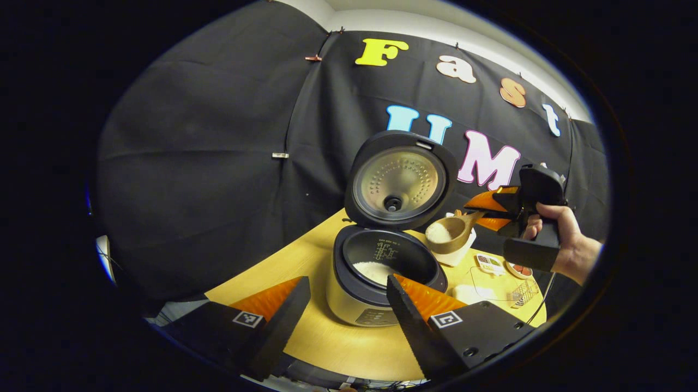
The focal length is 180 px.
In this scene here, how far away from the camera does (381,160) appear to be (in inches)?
12.72

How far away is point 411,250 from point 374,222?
0.12 m

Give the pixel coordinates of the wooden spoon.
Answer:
(448, 233)

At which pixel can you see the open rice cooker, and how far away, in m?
[382,273], 0.385 m

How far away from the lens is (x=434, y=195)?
373 millimetres

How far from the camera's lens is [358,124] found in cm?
82.2

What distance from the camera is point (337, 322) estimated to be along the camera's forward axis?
275mm

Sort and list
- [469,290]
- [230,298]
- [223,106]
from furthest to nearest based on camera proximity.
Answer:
1. [223,106]
2. [469,290]
3. [230,298]

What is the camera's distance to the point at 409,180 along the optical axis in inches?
14.11

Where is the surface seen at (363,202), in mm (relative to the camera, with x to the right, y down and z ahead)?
(34, 7, 392)

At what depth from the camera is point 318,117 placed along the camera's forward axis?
34.29 inches

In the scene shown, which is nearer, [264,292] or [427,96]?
[264,292]

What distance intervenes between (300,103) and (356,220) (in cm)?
85.2

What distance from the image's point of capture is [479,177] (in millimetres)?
681

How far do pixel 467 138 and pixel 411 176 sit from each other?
614 millimetres

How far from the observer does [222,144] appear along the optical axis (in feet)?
1.75

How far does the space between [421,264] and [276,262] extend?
14.63 inches

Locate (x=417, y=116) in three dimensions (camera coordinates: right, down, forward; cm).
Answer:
(34.0, -46.8, 72.1)
